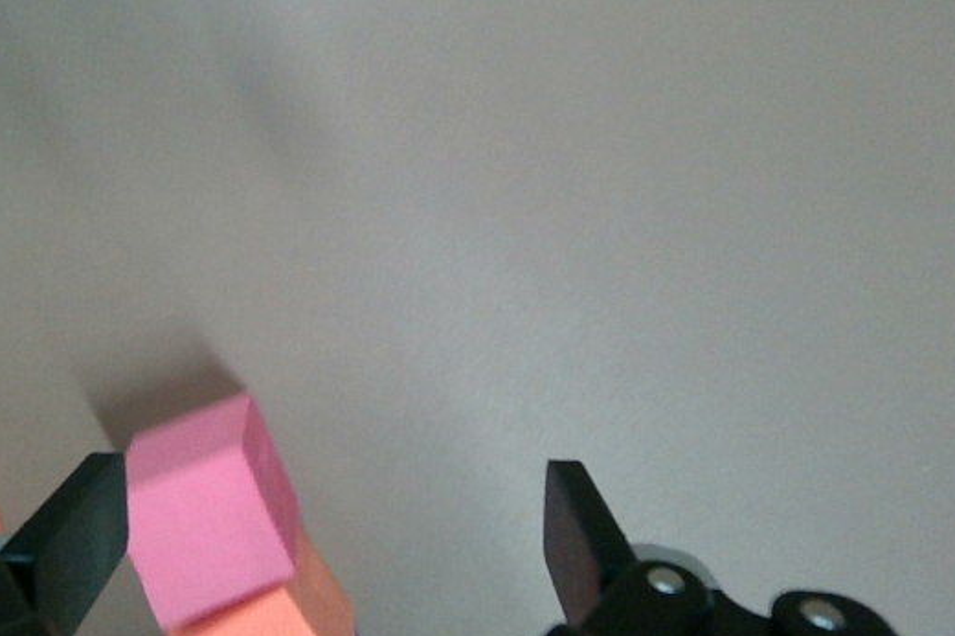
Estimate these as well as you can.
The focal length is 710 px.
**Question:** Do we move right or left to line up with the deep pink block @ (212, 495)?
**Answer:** Hmm, left.

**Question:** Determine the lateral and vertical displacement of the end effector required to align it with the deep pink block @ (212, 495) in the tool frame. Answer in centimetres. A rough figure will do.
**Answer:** Move 5 centimetres to the left and 5 centimetres down.

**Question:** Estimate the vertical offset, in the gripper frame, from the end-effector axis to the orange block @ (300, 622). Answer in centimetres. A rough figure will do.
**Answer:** For the arm to point straight at the orange block @ (300, 622), its up/down shift in the tool frame is 10 centimetres down.

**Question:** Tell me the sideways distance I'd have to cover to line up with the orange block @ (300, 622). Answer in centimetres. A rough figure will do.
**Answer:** 2 centimetres to the left or so.

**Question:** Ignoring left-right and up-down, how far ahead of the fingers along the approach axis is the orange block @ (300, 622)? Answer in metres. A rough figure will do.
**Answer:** 0.10 metres in the pointing direction.

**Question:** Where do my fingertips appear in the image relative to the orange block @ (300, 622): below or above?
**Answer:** In the image, the fingertips are above the orange block @ (300, 622).

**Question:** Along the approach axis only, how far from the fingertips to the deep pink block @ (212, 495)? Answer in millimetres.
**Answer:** 100 millimetres.

